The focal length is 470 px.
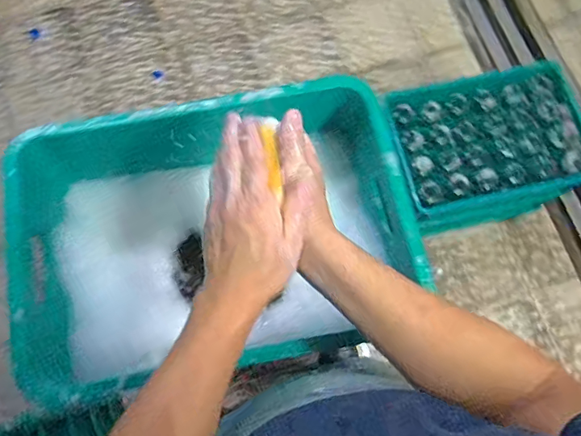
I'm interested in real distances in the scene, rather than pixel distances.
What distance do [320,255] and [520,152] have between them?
1.003 metres

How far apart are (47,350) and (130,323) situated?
5.89 inches

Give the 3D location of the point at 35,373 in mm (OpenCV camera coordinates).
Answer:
(-309, 189, 549)

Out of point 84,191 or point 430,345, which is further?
point 84,191

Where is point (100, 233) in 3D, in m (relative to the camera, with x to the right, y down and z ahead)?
(-0.299, 0.025, 0.719)

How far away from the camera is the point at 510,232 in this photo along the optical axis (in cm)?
158.3

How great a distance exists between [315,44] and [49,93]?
100.0 cm

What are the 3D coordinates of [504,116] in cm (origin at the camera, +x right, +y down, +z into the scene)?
(55.7, -26.5, 126.8)

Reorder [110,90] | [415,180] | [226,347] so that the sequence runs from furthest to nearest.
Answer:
1. [110,90]
2. [415,180]
3. [226,347]

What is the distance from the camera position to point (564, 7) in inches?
67.81

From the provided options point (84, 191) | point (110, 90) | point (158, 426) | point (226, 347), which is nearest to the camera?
point (158, 426)

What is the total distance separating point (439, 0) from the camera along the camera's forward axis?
1798 mm

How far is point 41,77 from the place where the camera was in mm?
1682

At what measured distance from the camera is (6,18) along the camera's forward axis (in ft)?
5.710

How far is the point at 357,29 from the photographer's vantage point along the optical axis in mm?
1749

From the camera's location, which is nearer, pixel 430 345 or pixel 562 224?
pixel 430 345

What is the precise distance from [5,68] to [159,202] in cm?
128.9

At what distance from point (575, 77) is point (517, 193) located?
2.761 feet

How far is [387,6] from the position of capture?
1.759m

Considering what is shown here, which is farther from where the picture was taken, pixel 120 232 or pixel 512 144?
pixel 512 144

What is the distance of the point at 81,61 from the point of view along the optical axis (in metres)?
1.721

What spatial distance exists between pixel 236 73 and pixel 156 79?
0.298 meters

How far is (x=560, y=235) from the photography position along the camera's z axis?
63.72 inches
